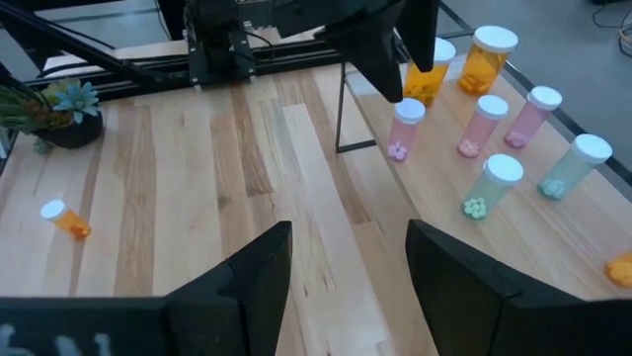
Would shifting the gripper to the left, as the camera sees it, shrink its sideways misalignment with the white cap @ column 495, row 39?
[A] no
[B] yes
[A]
Mirror this picture across its vertical midline: is the white-capped pink bottle @ column 543, row 103 now left or right of centre?
[A] right
[B] left
[B]
In a y-up frame laid over the photo, is the y component of the offset vector from the white cap @ column 495, row 39 toward the white-capped pink bottle @ column 543, row 103 negative or positive?
[A] negative
[B] positive
[A]
Swiping the white-capped pink bottle @ column 543, row 103 toward the gripper: left or right, from the camera's view?
[A] right
[B] left
[B]
Which side of the white cap @ column 495, row 39 do I put my fingers on to slide it closer to the gripper, left or right, in the camera view?
[A] right
[B] left
[A]
